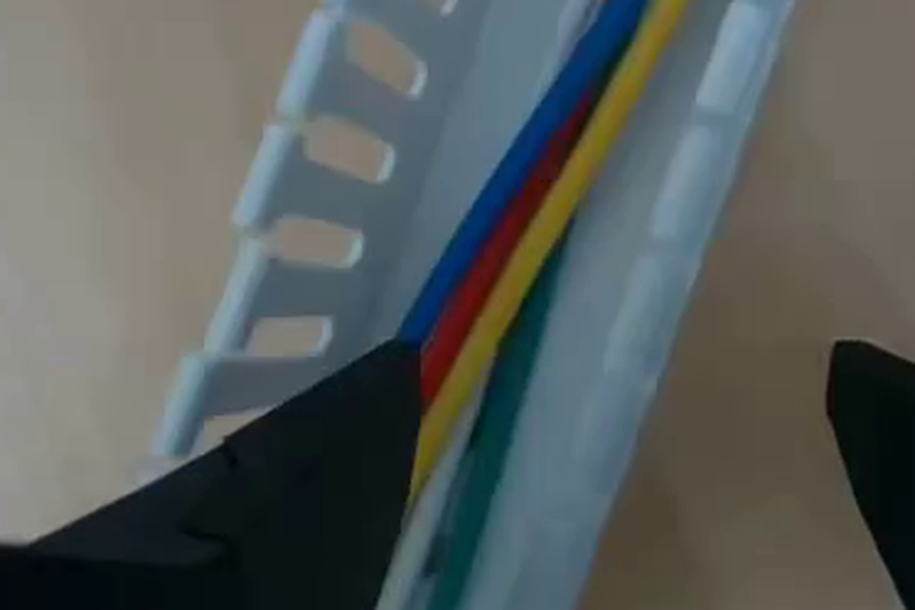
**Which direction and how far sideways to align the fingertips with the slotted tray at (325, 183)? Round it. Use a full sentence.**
Measured left/right from the fingertips, the slotted tray at (325, 183) sits 5 centimeters left.

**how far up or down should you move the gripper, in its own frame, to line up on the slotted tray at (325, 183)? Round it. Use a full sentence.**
In the tool frame, the vertical correction needed to align with the slotted tray at (325, 183) is 2 centimeters up.

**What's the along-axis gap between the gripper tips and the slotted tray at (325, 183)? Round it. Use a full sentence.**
Depth-wise, along the approach, the slotted tray at (325, 183) lies in front of the fingers by 2 centimeters.

